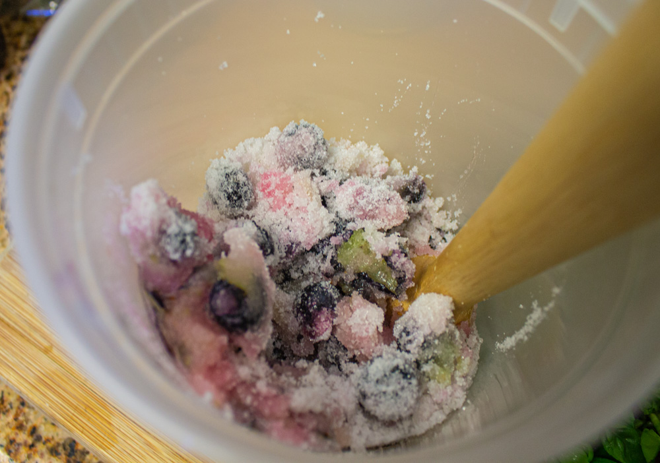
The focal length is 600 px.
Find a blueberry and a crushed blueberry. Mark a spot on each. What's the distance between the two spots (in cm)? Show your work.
Blueberry: pixel (389, 386), depth ≈ 12.4 cm
Crushed blueberry: pixel (317, 309), depth ≈ 13.7 cm
Difference across the image ≈ 2.1 cm
Depth difference = 13.7 − 12.4 = 1.3 cm
Distance = √(difference across the image² + depth difference²) = √(2.1² + 1.3²) = 2.5 cm
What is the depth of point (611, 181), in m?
0.089
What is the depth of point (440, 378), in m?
0.133
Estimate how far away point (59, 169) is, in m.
0.109
